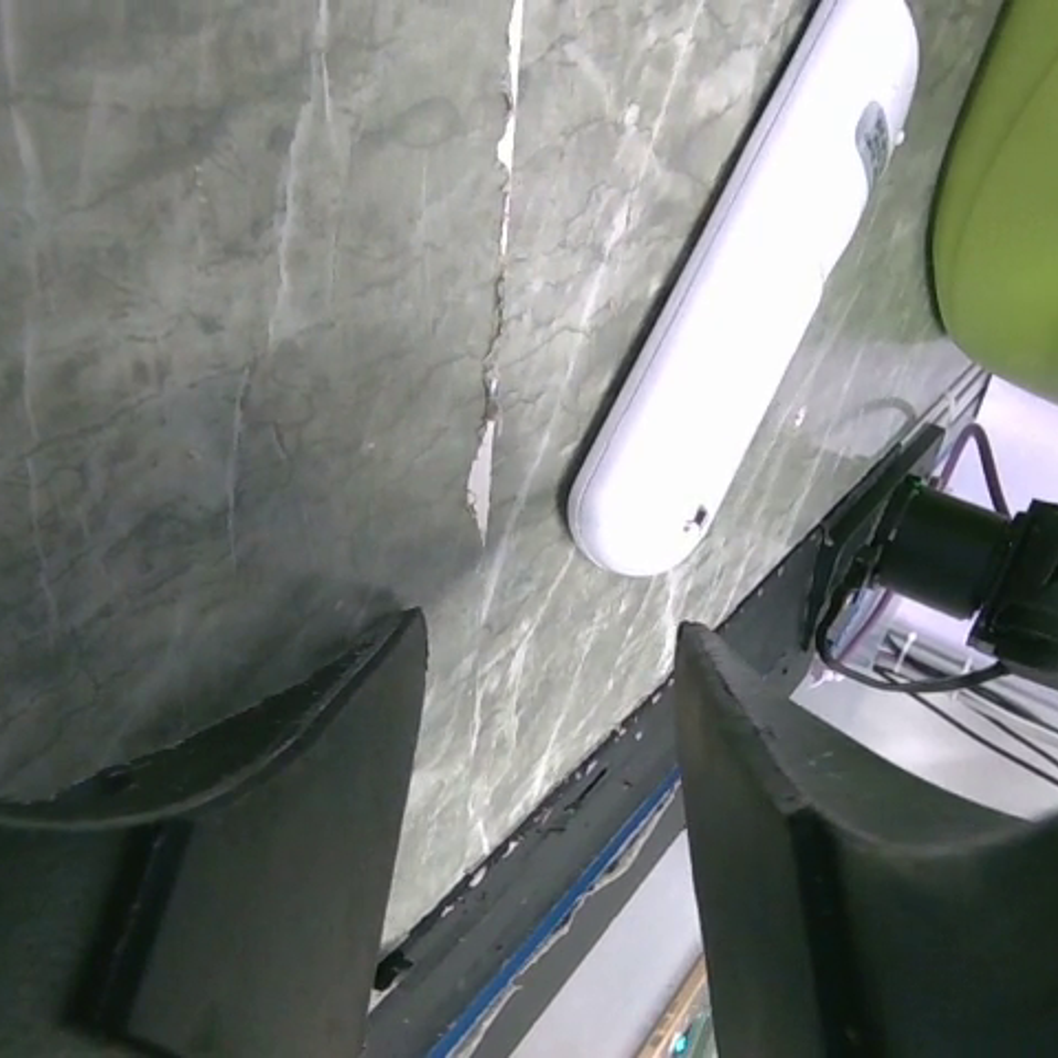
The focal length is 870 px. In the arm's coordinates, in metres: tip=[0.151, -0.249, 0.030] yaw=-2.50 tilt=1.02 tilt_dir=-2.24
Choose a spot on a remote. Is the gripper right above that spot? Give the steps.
Remote: pixel (752, 287)
Going straight down, the gripper lands at: (451, 590)
Error right in the picture: about 0.078 m
Error up in the picture: about 0.037 m
Picture right, in the arm's axes = (cos(yaw), sin(yaw)) = (cos(-2.50), sin(-2.50)) = (-0.801, -0.598)
Picture up, in the arm's axes = (-sin(yaw), cos(yaw)) = (0.598, -0.801)
Move = error right * picture right + error up * picture up = 0.078 * (-0.801, -0.598) + 0.037 * (0.598, -0.801) = (-0.040, -0.076) m
Goal = tip + move = (0.151, -0.249) + (-0.040, -0.076) = (0.111, -0.325) m
Length of the move = sqrt((-0.040)^2 + (-0.076)^2) = 0.086 m
Lined up (within 0.02 m)? 0.086 >= 0.02, so no
